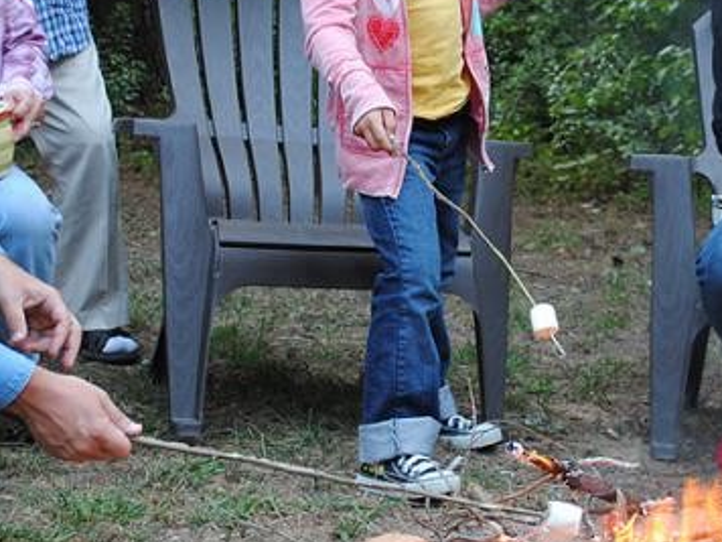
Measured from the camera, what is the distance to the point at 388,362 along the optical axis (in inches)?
149

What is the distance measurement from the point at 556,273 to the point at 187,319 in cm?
239

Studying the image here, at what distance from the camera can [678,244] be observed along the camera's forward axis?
4.13m

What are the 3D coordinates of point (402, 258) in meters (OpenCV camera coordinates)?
(0.09, -0.03, 3.79)

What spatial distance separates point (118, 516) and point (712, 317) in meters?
1.49

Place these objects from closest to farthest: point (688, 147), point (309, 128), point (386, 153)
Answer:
point (386, 153) < point (309, 128) < point (688, 147)

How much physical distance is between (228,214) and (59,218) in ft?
1.80

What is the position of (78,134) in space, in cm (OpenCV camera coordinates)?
(-72, -34, 431)

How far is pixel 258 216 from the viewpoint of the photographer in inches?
176

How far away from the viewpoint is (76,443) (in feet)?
8.25

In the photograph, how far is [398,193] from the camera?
3.77 m

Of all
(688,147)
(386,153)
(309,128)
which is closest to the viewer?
(386,153)

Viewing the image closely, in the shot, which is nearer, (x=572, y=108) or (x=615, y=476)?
(x=615, y=476)

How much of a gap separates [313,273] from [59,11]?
956 mm

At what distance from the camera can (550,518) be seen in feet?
10.1

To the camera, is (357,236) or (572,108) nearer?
(357,236)

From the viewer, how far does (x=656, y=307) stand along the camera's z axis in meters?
4.16

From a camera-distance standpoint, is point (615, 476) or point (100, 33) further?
point (100, 33)

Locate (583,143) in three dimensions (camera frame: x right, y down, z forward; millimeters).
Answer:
(1096, -632, 8489)

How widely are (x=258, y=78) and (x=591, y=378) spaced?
1227 millimetres

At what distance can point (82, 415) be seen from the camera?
250 centimetres

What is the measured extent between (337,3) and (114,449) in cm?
151

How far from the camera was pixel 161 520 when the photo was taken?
138 inches
